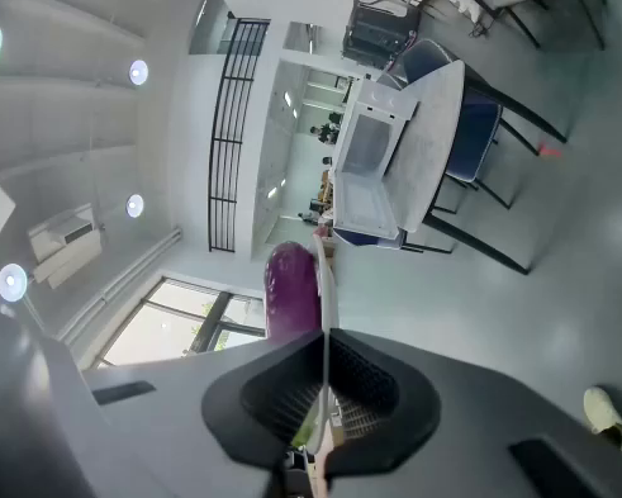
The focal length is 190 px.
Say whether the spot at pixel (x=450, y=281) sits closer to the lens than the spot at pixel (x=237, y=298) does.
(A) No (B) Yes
(B) Yes
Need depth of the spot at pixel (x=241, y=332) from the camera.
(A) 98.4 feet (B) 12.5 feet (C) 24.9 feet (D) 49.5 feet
(B) 12.5 feet
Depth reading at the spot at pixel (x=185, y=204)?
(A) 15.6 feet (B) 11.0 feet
(A) 15.6 feet
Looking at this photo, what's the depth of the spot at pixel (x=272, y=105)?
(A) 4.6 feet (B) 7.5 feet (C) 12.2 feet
(C) 12.2 feet
